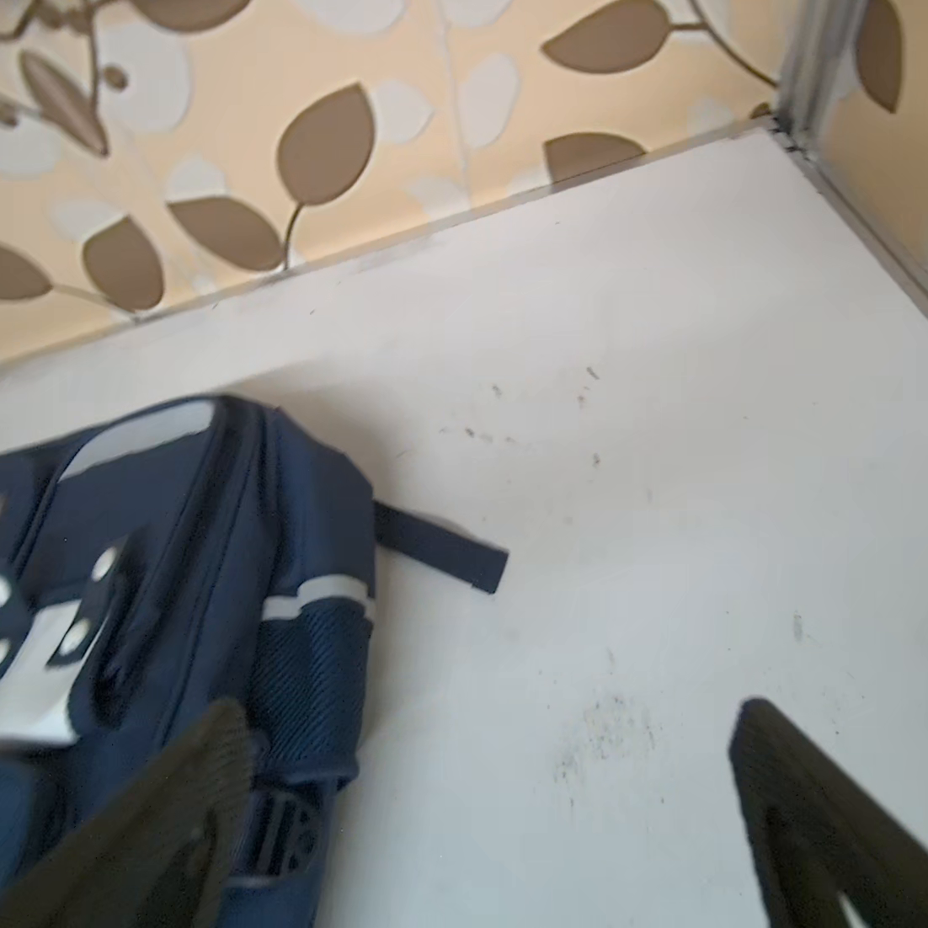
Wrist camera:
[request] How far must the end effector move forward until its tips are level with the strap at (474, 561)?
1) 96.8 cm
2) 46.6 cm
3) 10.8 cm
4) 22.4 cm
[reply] 4
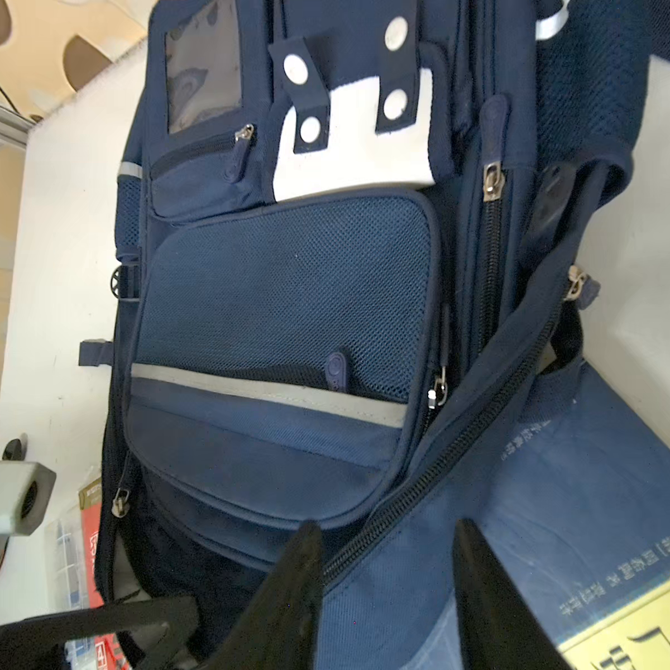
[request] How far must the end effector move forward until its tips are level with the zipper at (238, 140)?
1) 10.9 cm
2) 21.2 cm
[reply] 2
